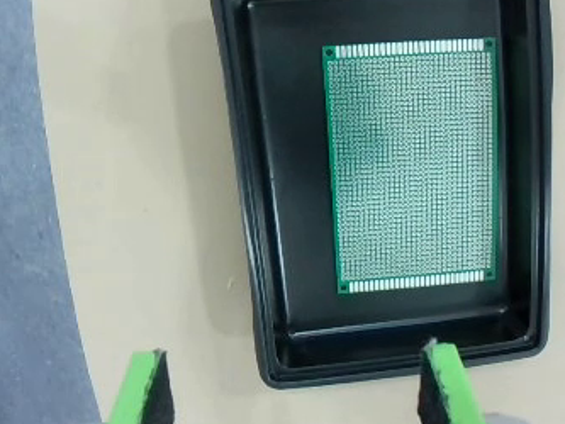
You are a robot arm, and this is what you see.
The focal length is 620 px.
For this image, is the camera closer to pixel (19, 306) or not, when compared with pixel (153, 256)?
no
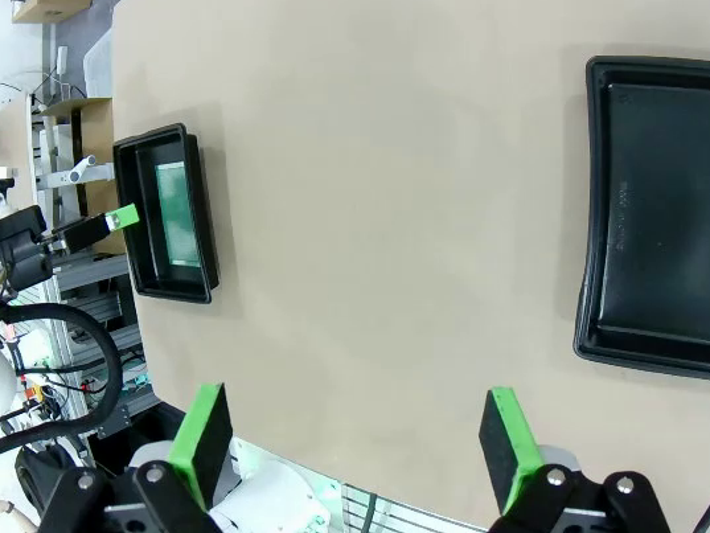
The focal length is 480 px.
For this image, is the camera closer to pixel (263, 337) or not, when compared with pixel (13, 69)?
yes
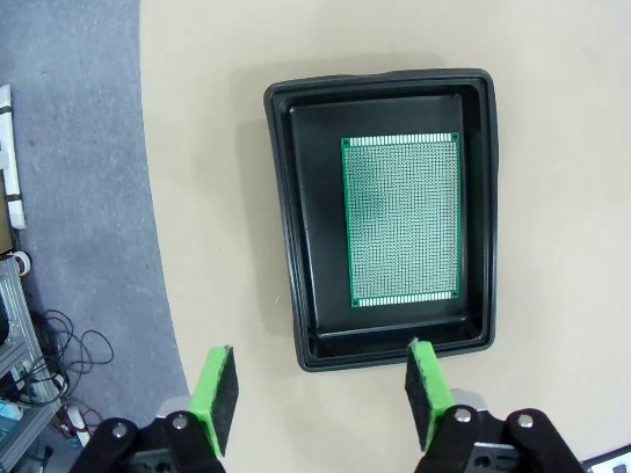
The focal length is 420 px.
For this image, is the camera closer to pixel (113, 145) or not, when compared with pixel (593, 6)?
no
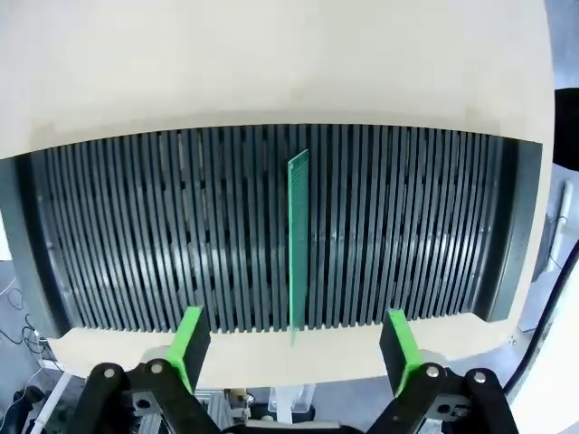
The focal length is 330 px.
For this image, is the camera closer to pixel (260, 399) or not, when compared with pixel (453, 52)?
no
